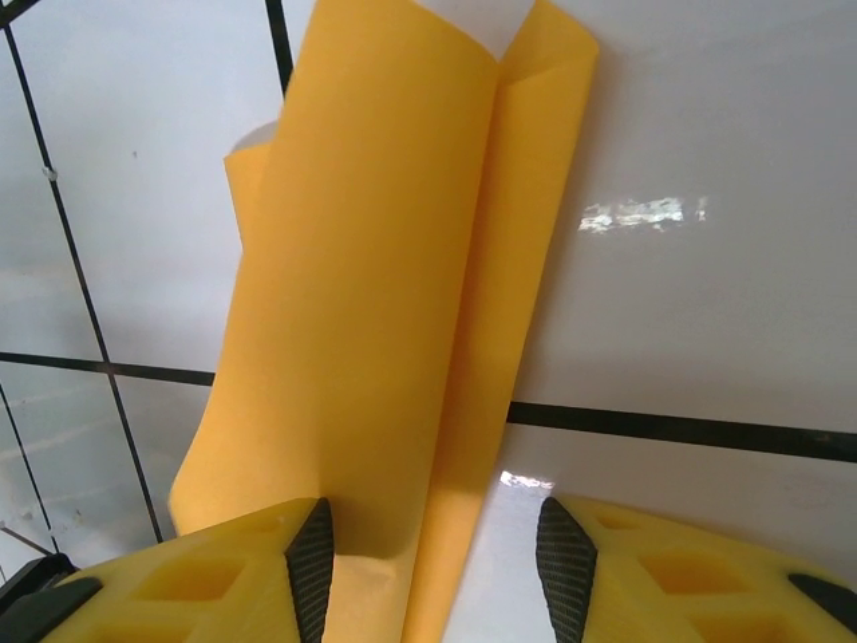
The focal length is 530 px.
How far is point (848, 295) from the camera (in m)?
0.06
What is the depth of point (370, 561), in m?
0.10
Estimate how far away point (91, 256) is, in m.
0.15
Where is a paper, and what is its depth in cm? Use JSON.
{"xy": [355, 206], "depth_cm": 7.7}
